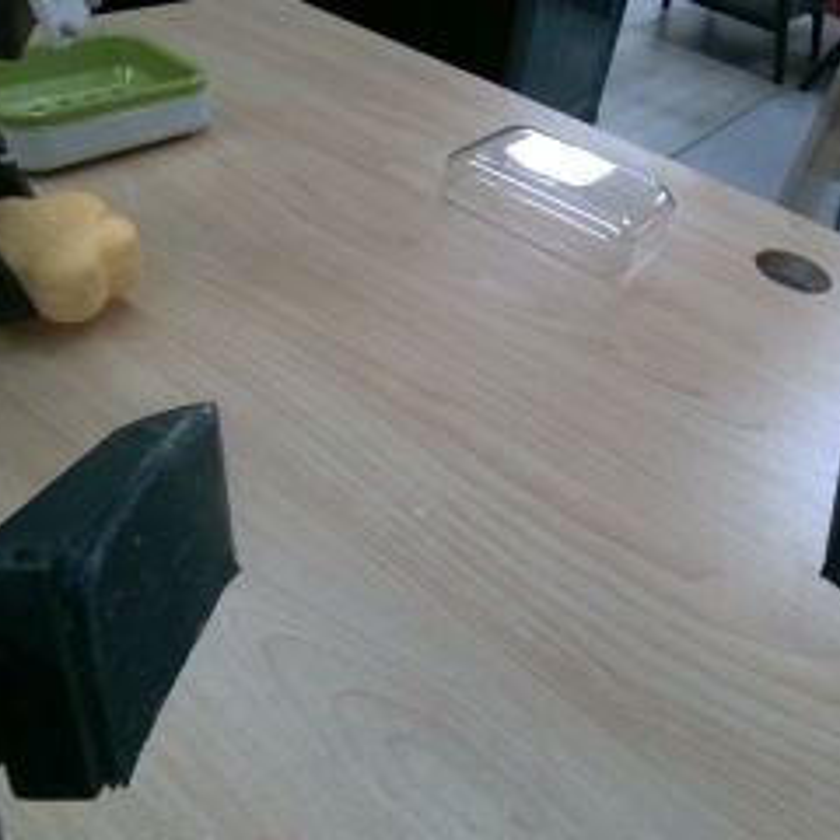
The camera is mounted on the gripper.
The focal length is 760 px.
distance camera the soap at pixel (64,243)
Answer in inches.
11.7 in.
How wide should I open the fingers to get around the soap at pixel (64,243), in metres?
0.046 m.
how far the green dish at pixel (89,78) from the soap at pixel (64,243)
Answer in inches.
9.7 in.
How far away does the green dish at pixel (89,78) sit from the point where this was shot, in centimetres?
47.5 cm.
